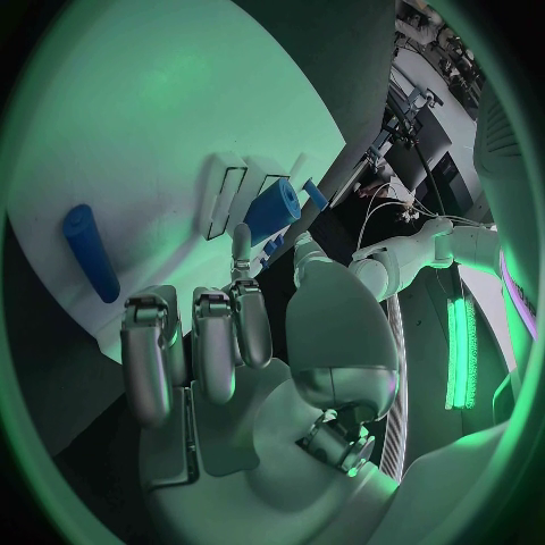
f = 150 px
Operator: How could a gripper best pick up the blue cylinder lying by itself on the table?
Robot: Close the fingers across its round sides, near the middle of its length.
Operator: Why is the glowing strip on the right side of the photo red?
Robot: It isn't red; the glowing strip is green.
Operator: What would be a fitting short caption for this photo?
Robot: Robot hand reaching over a table
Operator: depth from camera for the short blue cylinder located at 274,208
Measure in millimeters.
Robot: Approximately 117 mm
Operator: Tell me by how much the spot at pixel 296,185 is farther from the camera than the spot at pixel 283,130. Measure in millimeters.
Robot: Approximately 90 mm
